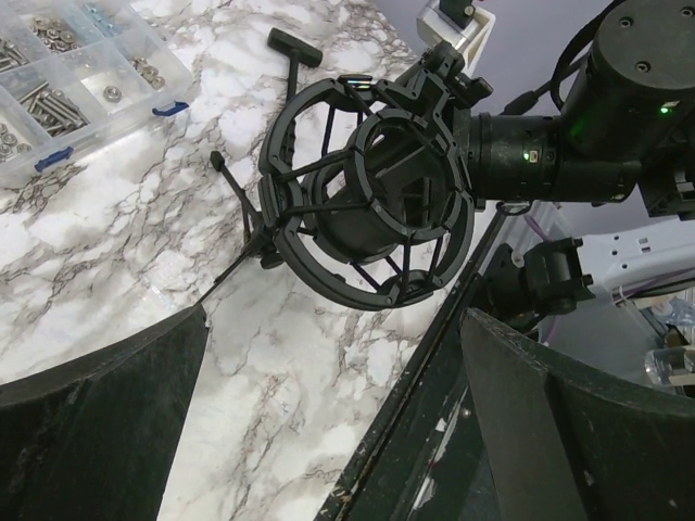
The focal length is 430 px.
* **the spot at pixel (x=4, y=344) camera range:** 0.310 m.
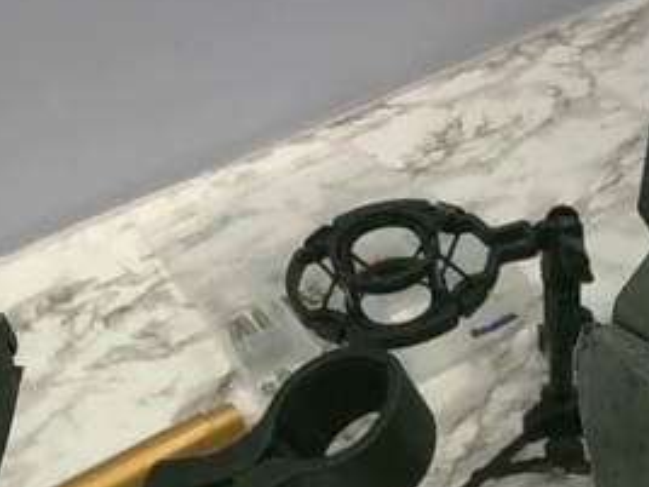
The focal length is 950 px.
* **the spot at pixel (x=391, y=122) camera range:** 0.882 m.
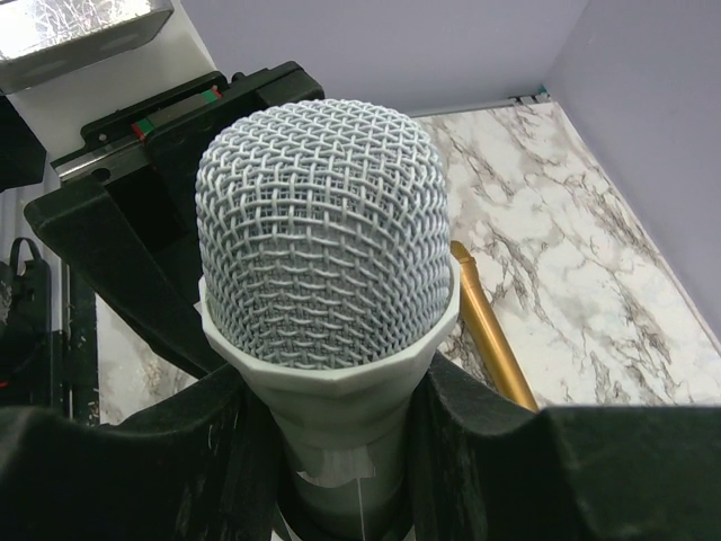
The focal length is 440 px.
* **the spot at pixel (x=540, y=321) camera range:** 0.533 m.
